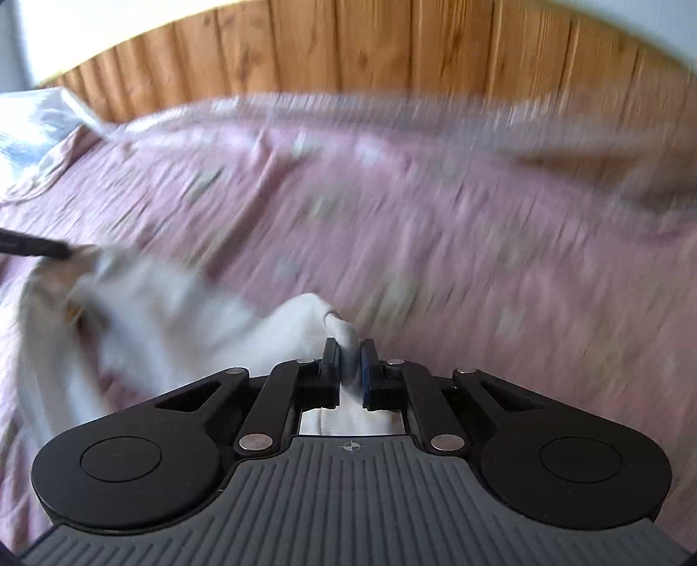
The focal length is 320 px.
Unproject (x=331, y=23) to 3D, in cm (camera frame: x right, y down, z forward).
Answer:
(-2.7, -29.5, 27.4)

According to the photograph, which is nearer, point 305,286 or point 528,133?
point 305,286

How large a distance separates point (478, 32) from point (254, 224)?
0.953ft

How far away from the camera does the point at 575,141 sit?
0.826 ft

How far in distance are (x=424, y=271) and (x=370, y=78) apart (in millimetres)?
261

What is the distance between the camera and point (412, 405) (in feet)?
0.235

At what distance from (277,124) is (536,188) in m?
0.279

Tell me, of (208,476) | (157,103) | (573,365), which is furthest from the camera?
(157,103)

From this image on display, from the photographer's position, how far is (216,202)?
244 mm

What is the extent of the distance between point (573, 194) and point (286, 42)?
1.169ft

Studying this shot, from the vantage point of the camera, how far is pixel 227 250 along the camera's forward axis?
20.4cm

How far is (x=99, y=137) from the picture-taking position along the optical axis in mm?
450

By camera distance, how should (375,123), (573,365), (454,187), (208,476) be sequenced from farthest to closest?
(375,123)
(454,187)
(573,365)
(208,476)

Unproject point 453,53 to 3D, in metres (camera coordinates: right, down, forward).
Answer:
(0.102, -0.242, 0.262)

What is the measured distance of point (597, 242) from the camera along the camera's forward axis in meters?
0.193

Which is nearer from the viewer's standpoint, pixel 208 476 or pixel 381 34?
pixel 208 476

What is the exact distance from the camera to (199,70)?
355 millimetres

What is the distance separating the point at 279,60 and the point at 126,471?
1.398ft

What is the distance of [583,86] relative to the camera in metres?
0.221

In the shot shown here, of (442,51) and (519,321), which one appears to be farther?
(442,51)

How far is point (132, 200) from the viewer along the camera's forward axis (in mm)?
269

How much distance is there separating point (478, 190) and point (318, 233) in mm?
129

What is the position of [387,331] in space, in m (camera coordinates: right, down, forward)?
(0.016, 0.022, 0.159)
